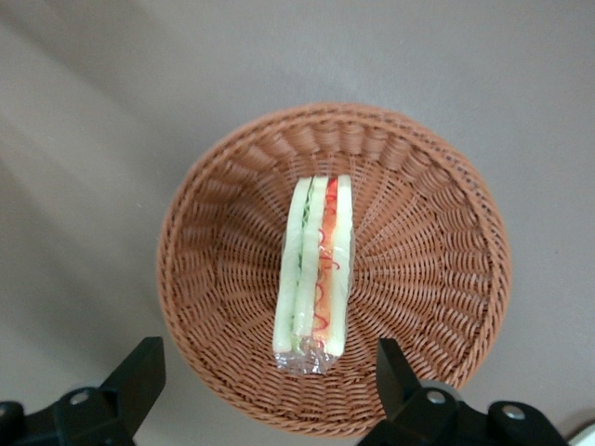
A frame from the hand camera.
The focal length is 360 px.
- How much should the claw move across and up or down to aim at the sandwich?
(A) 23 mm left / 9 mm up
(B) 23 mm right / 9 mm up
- B
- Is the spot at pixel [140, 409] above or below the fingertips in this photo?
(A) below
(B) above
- A
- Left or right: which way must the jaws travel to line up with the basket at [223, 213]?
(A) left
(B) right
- A
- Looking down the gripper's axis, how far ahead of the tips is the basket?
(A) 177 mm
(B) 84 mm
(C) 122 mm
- A
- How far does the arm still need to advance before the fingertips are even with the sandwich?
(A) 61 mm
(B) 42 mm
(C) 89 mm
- C
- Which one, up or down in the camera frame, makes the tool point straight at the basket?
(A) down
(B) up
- B
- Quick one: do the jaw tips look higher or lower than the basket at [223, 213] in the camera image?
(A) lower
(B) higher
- A
